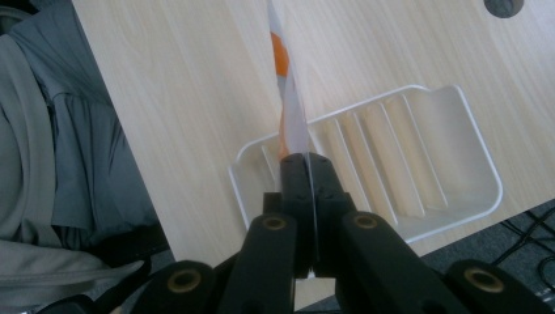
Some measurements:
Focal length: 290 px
<question>Point column 343, row 225 and point column 426, row 59: distance in cm? Just the number.</question>
<answer>36.5</answer>
<question>Is point column 490, row 270 at a shallower depth than point column 395, row 72? Reply YES or NO.</question>
<answer>YES</answer>
<question>Point column 278, row 209 or point column 358, row 111: which one is nearer the camera?</question>
<answer>point column 278, row 209</answer>
<question>Point column 343, row 225 — depth in cm? Just the number.</question>
<answer>7.4</answer>
<question>I'm checking: point column 426, row 59 further than 80 cm from the camera? Reply YES or NO.</question>
<answer>NO</answer>
<question>camera to point column 68, row 94 distance pls
Answer in cm. Just the number.</question>
<answer>41.4</answer>
